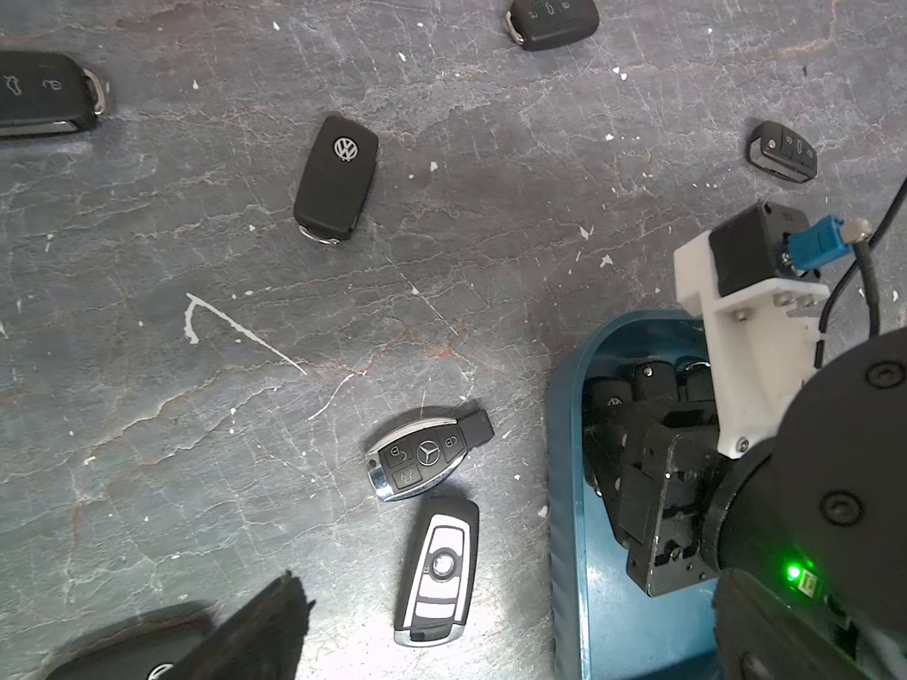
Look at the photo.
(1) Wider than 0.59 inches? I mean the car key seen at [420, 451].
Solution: Yep
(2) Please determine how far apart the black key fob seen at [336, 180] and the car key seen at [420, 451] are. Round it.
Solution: Around 6 inches
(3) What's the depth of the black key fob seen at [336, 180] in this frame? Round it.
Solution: Around 9 inches
